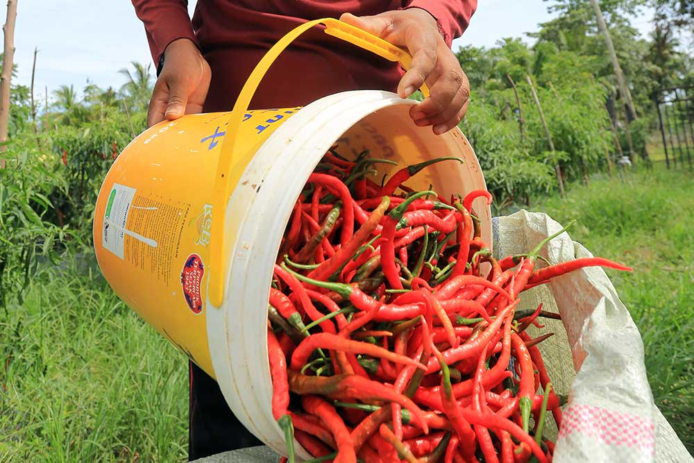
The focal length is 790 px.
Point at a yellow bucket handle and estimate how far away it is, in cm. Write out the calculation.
Position in the image: (237, 118)
Edges: (207, 293), (343, 22)
Size in pixels = √((343 - 207)² + (293 - 22)²) = 303 px
Actual size ≈ 26.2 cm
Depth = focal length · actual size / size in pixels = 790 · 26.2 / 303 = 68.3 cm
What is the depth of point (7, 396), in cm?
122.8
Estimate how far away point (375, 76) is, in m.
1.03
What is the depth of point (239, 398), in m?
0.70
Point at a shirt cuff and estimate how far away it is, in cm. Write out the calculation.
Position in the image: (170, 32)
Edges: (152, 57), (187, 14)
Size in pixels = √((187 - 152)² + (57 - 14)²) = 55 px
Actual size ≈ 7.0 cm
Depth = focal length · actual size / size in pixels = 790 · 7.0 / 55 = 100.5 cm
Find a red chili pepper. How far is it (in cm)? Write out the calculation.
Position in the image: (345, 348)
Edges: (294, 349), (425, 367)
Size in pixels = √((425 - 294)² + (367 - 349)²) = 132 px
Actual size ≈ 11.8 cm
Depth = focal length · actual size / size in pixels = 790 · 11.8 / 132 = 70.6 cm
